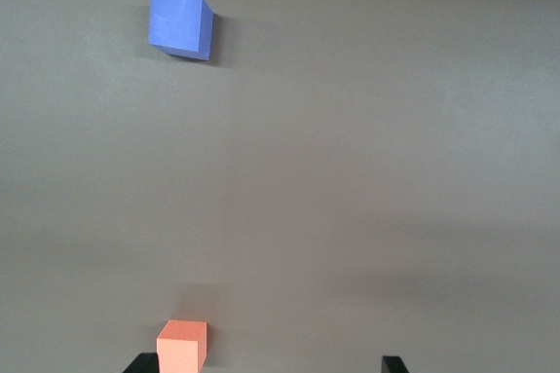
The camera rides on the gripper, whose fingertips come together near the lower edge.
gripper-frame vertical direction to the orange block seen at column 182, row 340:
Down
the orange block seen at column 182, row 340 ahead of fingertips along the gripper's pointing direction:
37.3 cm
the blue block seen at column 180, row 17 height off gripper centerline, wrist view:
Up 27.2 cm
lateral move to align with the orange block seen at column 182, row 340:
Left 15.6 cm
